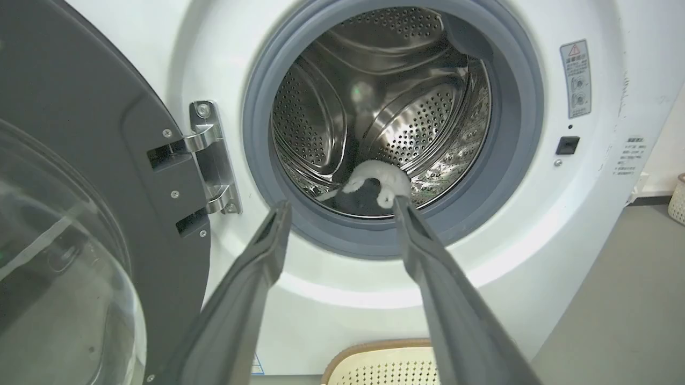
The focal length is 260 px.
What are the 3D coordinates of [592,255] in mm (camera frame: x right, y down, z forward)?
(352, 90, 363)

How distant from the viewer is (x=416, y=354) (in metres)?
0.44

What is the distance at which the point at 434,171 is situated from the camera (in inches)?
25.67

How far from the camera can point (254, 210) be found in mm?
340

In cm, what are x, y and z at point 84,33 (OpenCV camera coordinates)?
(-17.4, -10.7, 16.1)

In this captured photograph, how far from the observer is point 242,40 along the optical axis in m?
0.24

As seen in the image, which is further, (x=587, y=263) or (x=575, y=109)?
(x=587, y=263)

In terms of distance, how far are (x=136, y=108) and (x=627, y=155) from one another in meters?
0.50

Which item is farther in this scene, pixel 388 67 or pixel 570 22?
pixel 388 67

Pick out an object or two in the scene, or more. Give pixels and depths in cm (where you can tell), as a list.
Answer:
- grey rubber ring [256, 161]
- steel drum [417, 123]: 66.2 cm

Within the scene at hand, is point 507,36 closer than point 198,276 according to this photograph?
Yes

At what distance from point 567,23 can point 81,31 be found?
402 mm

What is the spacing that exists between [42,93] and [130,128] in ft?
0.18

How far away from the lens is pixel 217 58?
0.25 metres

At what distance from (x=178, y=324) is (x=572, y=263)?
0.51 metres

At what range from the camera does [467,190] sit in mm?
380

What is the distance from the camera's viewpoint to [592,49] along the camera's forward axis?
24.9 centimetres

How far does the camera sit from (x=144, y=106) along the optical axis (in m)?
0.20
